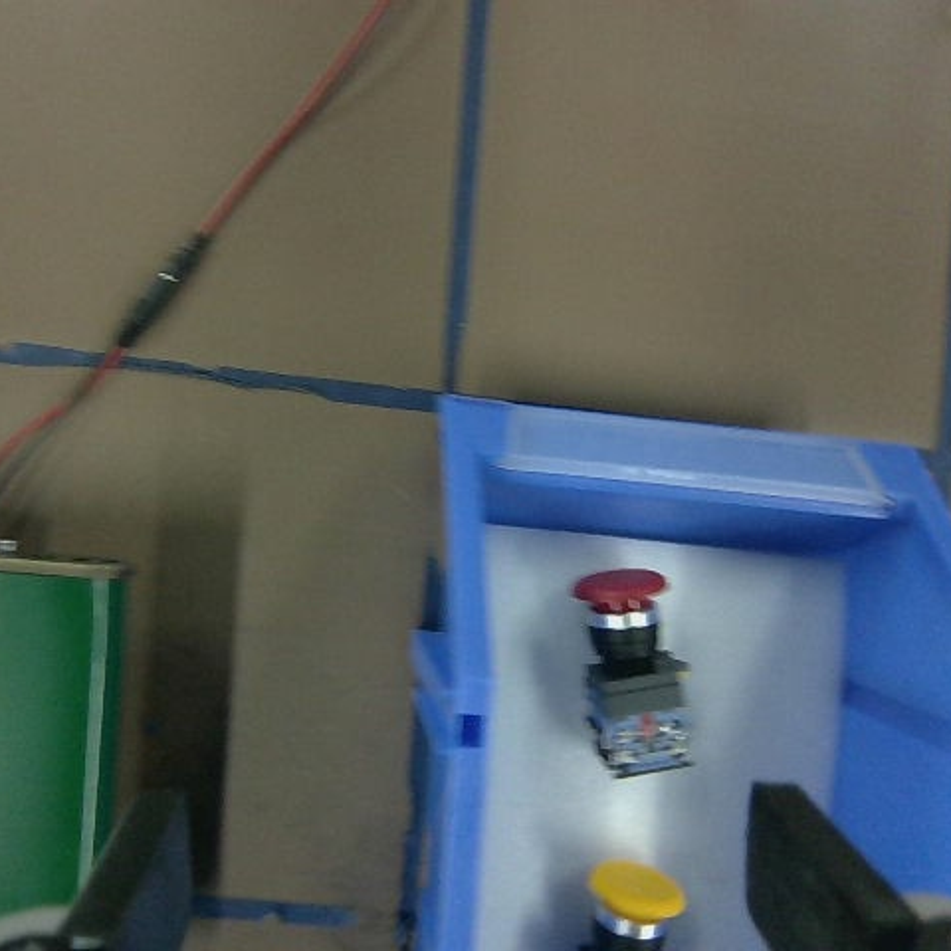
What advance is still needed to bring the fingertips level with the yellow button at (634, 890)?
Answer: 206 millimetres.
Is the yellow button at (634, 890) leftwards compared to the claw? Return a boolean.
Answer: False
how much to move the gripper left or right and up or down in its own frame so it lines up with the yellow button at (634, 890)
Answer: 87 millimetres to the right, then 137 millimetres down.
